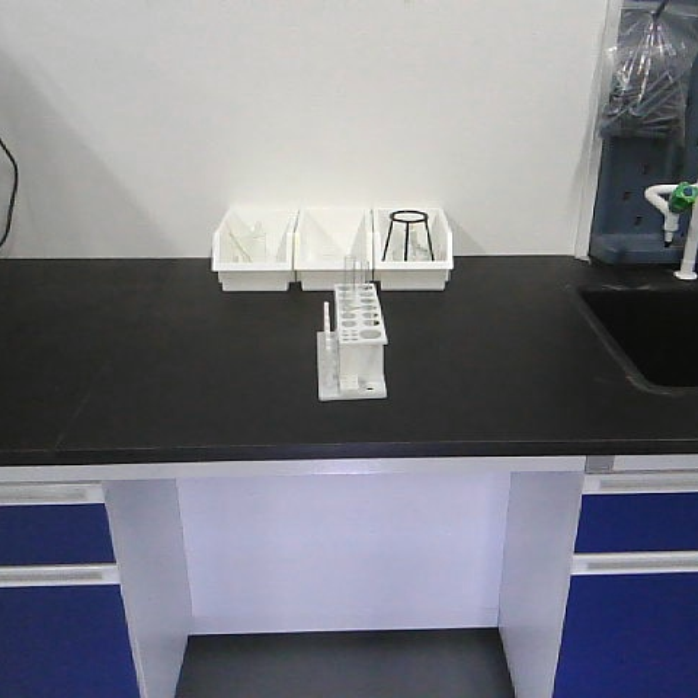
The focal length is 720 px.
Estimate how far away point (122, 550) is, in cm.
106.1
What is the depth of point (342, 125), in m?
1.491
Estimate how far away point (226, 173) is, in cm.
153.6
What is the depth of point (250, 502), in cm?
143.8
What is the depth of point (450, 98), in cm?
148.1
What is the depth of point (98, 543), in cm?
104.0
